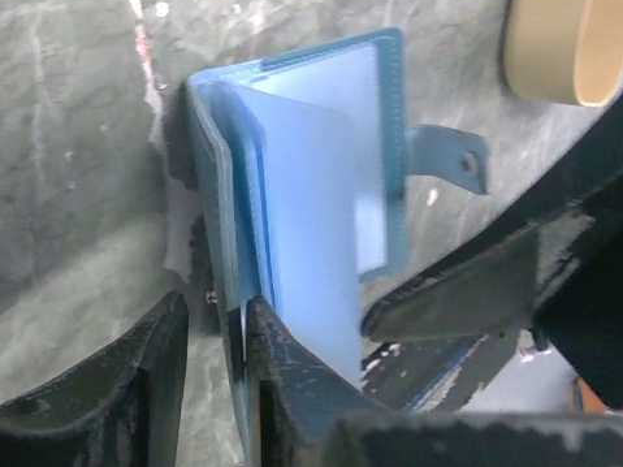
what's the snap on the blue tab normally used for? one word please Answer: fastening
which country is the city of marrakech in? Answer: marrakech is in morocco.
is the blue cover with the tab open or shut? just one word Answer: open
Out of the point at [220, 47] and the spot near [575, 11], which one is the farther away? Answer: spot near [575, 11]
How far does the spot near [575, 11] sit from the point at [458, 461]? Measure in m. Answer: 0.330
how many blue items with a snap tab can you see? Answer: there is one blue item with a snap tab.
